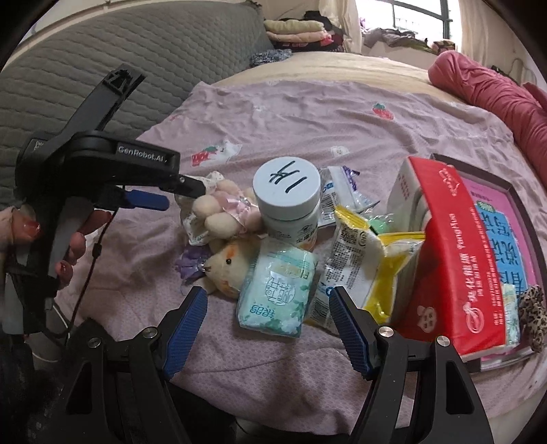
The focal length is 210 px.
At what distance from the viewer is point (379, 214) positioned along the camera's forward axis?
22.9 centimetres

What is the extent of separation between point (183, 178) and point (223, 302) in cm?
12.1

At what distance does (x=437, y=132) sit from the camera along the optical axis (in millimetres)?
323

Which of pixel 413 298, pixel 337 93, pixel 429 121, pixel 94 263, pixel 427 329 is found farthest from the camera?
pixel 337 93

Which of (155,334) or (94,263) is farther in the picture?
(94,263)

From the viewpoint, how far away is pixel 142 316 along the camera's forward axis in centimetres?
19.1

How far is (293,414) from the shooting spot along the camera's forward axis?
5.37 inches

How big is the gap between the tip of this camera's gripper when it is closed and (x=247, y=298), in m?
0.037

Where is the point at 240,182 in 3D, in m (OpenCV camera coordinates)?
(-0.041, -0.072, 0.289)

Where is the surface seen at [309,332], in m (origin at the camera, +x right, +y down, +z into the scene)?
(0.034, 0.085, 0.165)

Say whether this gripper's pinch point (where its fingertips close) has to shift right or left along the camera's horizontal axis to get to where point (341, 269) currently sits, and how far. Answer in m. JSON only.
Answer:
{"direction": "right", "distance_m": 0.055}

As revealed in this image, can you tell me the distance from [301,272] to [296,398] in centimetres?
11.4

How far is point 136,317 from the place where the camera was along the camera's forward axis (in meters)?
0.190

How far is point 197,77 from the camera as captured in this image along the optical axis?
0.689 meters

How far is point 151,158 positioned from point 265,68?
3.640ft

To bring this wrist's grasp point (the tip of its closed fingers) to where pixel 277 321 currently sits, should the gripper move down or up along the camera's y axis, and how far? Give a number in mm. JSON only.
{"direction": "down", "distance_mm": 31}

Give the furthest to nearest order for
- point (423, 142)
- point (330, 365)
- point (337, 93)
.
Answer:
point (337, 93), point (423, 142), point (330, 365)

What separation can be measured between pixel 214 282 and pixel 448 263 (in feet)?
0.611

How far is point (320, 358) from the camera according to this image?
0.498ft

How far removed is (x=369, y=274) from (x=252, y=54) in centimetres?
151.9

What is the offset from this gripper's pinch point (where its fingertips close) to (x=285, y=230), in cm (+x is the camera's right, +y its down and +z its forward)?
(1.0, -3.9, 3.0)

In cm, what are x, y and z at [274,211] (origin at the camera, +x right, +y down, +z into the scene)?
(0.3, -1.5, 14.1)

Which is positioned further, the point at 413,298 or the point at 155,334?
the point at 413,298

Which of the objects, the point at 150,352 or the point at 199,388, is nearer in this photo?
the point at 150,352

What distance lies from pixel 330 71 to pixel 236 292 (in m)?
0.949

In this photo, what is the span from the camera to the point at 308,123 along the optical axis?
1.250 ft

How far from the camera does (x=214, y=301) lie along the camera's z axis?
0.194m
